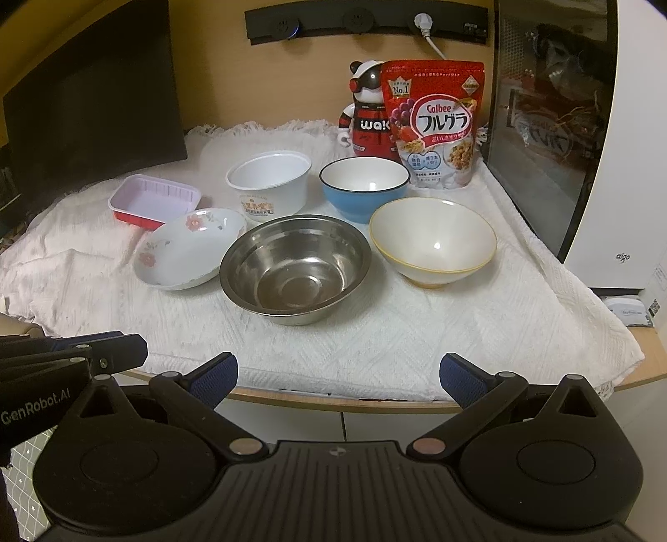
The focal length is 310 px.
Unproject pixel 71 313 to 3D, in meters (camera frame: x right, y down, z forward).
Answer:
(-0.433, 0.053, 0.367)

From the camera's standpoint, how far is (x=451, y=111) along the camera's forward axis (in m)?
0.50

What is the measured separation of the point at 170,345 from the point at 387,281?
27.9 cm

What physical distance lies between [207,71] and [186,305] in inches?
21.68

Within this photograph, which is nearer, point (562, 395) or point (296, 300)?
point (562, 395)

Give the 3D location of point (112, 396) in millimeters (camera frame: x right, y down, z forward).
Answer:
(-58, 30, 61)

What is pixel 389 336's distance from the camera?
0.33 m

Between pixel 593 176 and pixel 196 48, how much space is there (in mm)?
777

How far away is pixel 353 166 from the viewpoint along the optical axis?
0.51 m

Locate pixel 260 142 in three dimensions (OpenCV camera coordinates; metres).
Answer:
(-0.170, -0.303, 0.622)

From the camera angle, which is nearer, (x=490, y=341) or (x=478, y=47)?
(x=490, y=341)

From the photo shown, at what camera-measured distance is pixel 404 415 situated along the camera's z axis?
10.52 inches

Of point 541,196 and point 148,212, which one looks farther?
point 148,212

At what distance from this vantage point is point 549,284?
1.083ft

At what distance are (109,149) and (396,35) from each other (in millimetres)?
694

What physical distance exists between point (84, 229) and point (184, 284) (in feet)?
1.33

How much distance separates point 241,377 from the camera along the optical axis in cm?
30.1

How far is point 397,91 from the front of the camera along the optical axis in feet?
1.50

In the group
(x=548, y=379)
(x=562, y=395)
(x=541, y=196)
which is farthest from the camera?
(x=541, y=196)

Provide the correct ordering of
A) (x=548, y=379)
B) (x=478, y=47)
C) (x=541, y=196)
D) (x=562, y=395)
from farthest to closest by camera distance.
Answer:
(x=478, y=47), (x=541, y=196), (x=548, y=379), (x=562, y=395)

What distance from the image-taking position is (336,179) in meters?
0.51

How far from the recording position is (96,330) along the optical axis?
0.34m

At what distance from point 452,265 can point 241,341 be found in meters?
0.28
